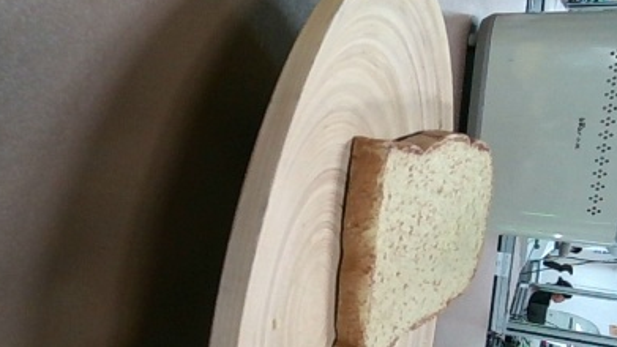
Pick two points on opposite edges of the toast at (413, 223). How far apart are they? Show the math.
Actual size ≈ 10.8 cm
Edge pixels: (402, 333), (424, 132)
Apparent size = √((424 − 402)² + (333 − 132)²) = 202 px
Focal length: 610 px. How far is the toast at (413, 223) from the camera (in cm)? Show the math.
Depth = focal length × actual size ÷ apparent size = 610 × 10.8 ÷ 202 = 32.6 cm
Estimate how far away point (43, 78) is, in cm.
14.3
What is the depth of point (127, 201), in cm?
17.6
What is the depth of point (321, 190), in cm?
26.3
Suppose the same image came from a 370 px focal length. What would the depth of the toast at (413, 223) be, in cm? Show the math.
Depth = focal length × actual size ÷ apparent size = 370 × 10.8 ÷ 202 = 19.8 cm
